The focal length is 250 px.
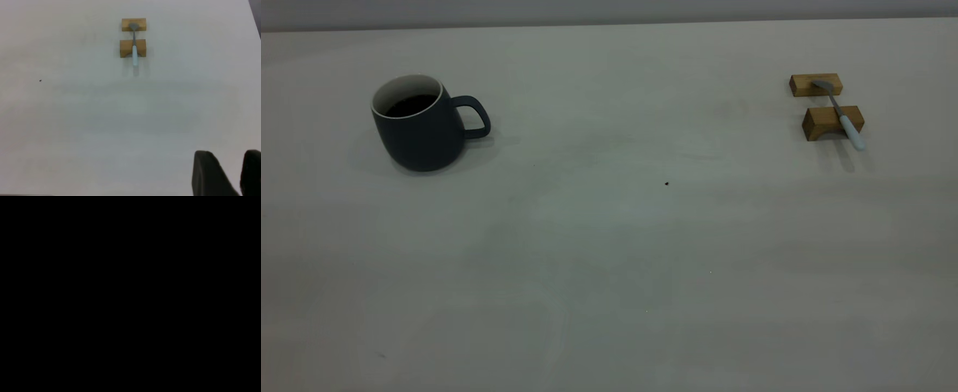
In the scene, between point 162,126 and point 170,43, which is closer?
point 162,126

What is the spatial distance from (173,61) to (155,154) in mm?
229

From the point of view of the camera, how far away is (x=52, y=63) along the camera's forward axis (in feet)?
1.912

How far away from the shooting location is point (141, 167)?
46.2 cm

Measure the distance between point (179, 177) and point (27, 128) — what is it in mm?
310

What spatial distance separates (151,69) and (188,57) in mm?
94

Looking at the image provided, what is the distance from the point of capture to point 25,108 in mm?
526

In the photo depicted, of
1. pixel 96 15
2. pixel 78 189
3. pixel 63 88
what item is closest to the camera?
pixel 78 189

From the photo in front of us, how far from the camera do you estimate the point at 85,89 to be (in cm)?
54.7

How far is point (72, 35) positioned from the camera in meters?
0.625

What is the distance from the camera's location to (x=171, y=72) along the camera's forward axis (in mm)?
567

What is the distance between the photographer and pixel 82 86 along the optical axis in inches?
21.69

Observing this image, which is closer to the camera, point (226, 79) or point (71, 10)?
point (226, 79)

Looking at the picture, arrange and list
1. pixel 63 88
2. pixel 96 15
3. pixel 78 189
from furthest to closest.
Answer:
1. pixel 96 15
2. pixel 63 88
3. pixel 78 189

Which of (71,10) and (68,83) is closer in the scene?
(68,83)

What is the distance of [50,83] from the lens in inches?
21.87

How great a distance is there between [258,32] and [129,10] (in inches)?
13.46

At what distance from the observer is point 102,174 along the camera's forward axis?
1.498 ft

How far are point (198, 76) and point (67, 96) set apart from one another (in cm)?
29.5

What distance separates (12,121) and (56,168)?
142 mm

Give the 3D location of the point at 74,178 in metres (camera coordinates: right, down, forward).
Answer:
(-0.098, 0.142, 0.454)

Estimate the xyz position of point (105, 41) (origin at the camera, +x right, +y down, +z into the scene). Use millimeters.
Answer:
(-58, -146, 615)

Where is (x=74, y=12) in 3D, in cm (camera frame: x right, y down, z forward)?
(-14.4, -23.5, 66.5)
